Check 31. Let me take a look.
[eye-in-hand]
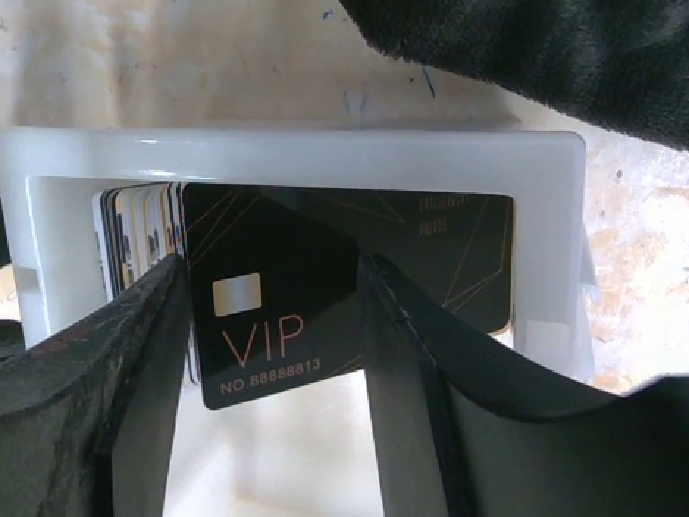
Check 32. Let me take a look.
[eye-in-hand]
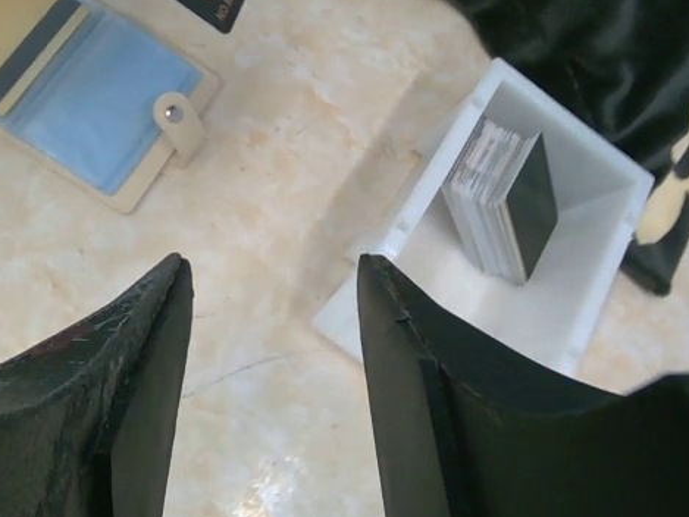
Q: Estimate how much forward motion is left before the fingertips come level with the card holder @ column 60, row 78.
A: The card holder @ column 60, row 78: 0.207 meters.
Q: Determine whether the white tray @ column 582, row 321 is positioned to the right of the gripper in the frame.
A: Yes
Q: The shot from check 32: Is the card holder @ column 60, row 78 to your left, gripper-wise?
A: Yes
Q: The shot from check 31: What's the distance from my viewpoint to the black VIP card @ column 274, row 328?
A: Estimated at 0.141 meters.
